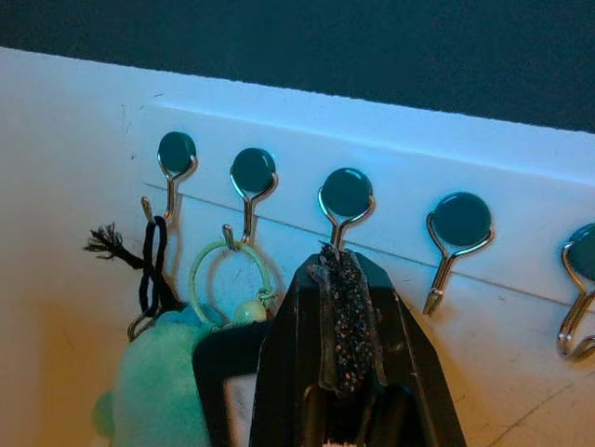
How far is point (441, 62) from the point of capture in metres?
0.134

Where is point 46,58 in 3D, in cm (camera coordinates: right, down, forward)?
(-14.6, -9.1, 21.7)

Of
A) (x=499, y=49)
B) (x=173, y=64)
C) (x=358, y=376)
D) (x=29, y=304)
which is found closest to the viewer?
(x=358, y=376)

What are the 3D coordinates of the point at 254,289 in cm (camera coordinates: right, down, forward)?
(-1.9, 3.3, 16.6)

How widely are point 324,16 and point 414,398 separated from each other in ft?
0.465

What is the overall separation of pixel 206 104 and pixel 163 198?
5.1 cm

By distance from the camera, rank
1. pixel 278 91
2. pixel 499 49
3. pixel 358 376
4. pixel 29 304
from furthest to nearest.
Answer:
1. pixel 29 304
2. pixel 278 91
3. pixel 499 49
4. pixel 358 376

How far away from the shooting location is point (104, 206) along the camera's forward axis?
0.200 meters

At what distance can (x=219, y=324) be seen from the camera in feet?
0.554

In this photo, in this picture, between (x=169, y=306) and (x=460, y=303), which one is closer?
(x=460, y=303)

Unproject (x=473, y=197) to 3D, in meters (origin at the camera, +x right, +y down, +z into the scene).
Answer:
(0.060, -0.006, 0.127)

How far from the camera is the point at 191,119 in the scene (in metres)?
0.175

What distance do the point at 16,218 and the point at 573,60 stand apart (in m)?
0.292

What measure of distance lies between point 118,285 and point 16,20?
17.3 centimetres

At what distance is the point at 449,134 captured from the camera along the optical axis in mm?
132

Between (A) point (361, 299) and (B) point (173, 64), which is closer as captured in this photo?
(A) point (361, 299)

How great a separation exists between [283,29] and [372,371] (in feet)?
0.462

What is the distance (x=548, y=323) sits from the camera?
4.77 inches

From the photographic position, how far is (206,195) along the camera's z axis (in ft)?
0.567

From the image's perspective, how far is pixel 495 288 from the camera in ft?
0.414

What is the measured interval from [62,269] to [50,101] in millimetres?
98

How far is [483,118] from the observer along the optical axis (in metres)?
0.128

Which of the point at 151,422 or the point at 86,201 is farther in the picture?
the point at 86,201
